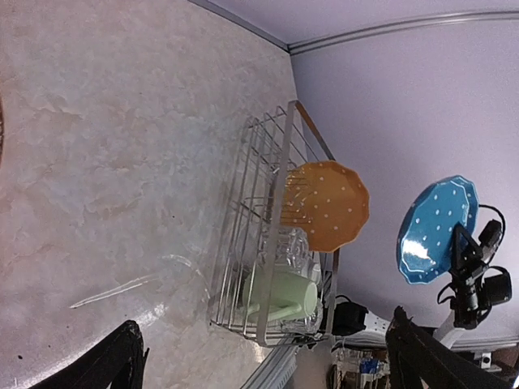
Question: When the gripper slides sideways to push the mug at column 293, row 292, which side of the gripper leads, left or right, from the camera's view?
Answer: Right.

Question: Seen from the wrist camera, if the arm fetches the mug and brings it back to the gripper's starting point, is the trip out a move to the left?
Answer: No.

